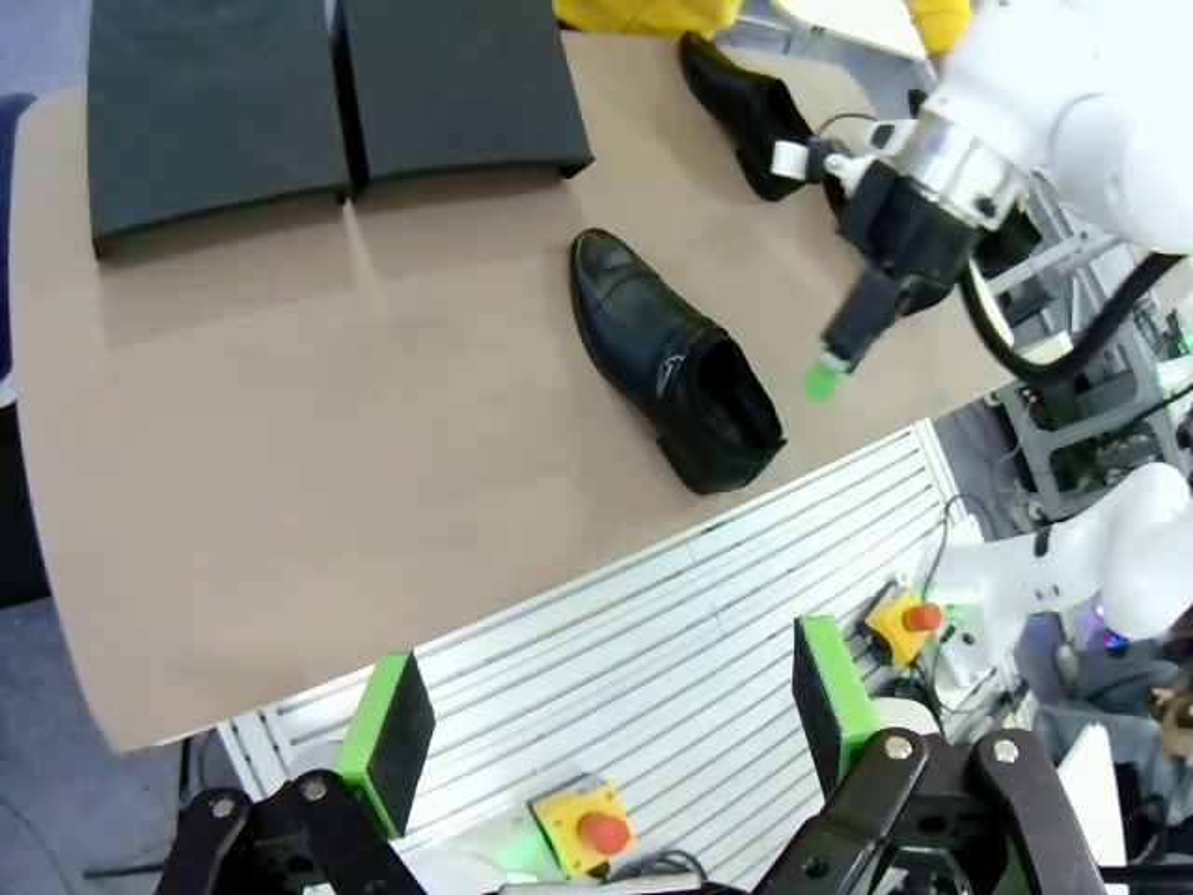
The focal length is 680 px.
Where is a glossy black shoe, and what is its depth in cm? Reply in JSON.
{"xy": [664, 355], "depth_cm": 55.5}
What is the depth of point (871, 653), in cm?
84.9
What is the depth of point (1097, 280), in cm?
326.8
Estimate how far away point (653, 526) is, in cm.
59.1
